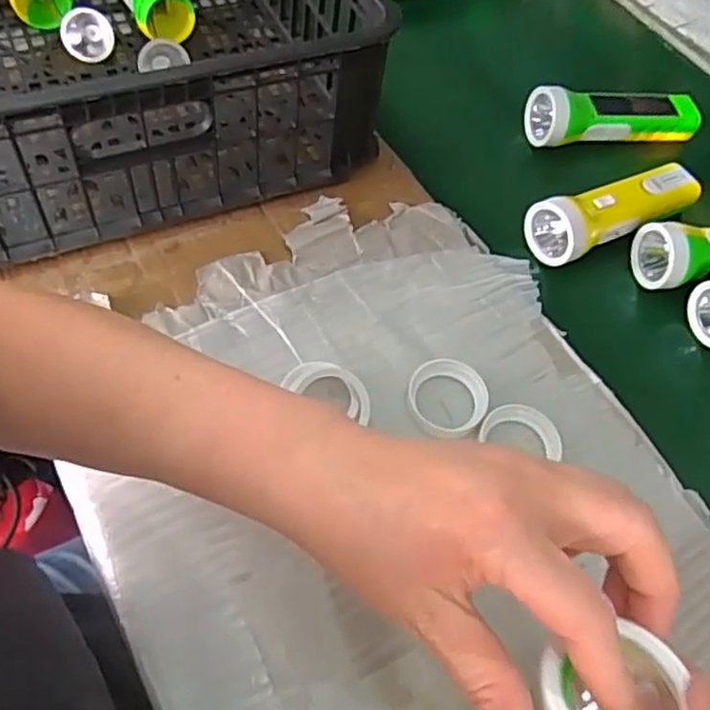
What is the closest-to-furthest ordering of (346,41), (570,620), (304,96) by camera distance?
(570,620) → (346,41) → (304,96)

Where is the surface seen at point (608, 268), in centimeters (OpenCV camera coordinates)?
(20.5, -7.0, 55.2)

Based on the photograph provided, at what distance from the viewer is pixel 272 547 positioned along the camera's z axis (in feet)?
1.323

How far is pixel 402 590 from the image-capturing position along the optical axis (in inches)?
9.56

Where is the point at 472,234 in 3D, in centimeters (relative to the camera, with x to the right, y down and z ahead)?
(9.3, -9.6, 54.1)

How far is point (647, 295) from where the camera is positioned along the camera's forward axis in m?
0.545

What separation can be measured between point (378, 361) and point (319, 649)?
0.187 metres

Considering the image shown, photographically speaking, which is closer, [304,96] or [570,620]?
[570,620]

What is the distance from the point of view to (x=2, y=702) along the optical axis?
21.4 centimetres

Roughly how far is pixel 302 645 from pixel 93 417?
0.180 m

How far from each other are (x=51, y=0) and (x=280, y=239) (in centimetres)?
30.1

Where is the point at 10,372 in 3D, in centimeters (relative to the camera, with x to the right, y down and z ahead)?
(-14.8, 0.7, 29.8)

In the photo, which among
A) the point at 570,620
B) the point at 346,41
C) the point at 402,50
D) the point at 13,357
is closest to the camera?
the point at 570,620

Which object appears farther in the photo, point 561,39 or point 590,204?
point 561,39

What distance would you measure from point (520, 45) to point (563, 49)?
55 mm

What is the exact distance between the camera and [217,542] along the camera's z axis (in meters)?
0.402

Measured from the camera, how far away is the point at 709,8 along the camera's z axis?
70.7cm

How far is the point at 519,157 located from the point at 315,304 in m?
0.262

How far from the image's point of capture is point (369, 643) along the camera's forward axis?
0.390 m

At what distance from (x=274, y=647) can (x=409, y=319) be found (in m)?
0.234

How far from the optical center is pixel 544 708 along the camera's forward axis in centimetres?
22.6

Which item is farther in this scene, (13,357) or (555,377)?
(555,377)

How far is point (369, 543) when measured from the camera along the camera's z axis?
24.5 cm
